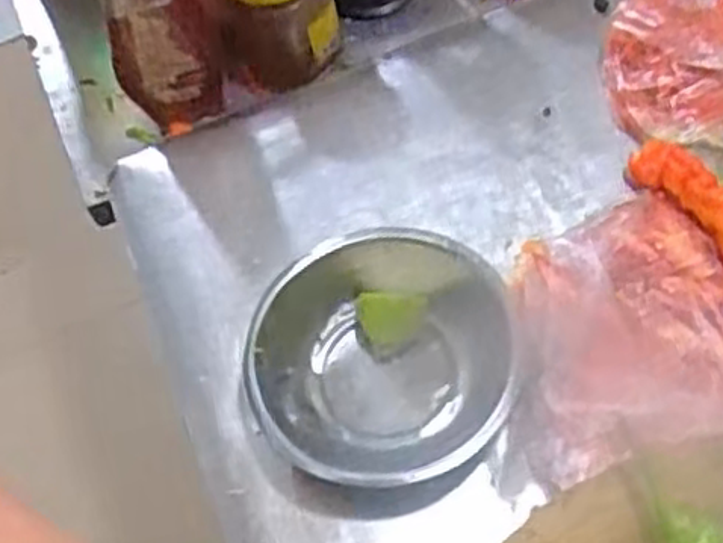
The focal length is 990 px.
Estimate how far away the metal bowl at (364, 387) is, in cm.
61.6
